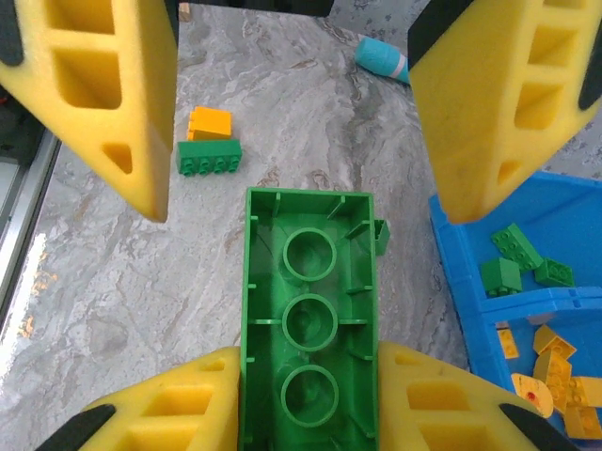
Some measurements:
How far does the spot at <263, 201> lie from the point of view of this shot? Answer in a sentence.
Looking through the camera, the spot at <263, 201> is about 94 mm away.
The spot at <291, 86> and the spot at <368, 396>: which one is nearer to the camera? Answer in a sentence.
The spot at <291, 86> and the spot at <368, 396> differ in depth, and the closer of them is the spot at <368, 396>.
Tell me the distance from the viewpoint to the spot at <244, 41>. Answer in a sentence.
The spot at <244, 41> lies at roughly 506 mm from the camera.
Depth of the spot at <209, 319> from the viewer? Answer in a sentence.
The camera sees the spot at <209, 319> at a depth of 335 mm.
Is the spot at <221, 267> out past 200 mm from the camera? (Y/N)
Y
